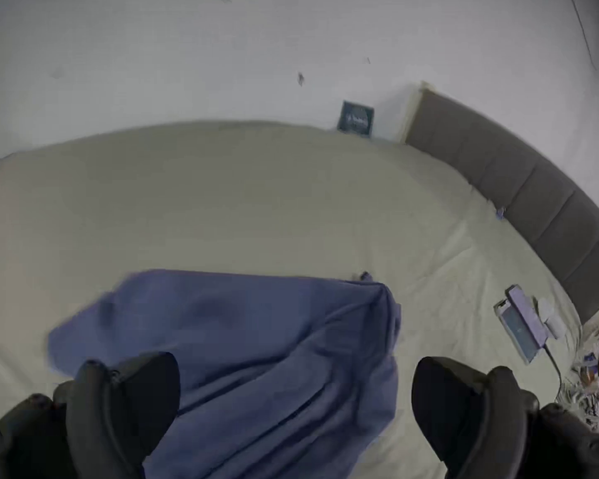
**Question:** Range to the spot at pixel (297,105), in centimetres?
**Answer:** Somewhere near 88.0 centimetres.

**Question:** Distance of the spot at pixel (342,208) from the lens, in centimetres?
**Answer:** I'd say 45.9 centimetres.

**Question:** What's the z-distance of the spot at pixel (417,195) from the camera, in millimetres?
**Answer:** I'd estimate 592 millimetres.

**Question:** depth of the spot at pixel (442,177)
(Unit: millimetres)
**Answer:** Roughly 740 millimetres from the viewpoint.

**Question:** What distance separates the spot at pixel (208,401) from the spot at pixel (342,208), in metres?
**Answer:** Looks like 0.395 metres.

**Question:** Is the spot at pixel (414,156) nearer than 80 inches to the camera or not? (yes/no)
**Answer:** yes

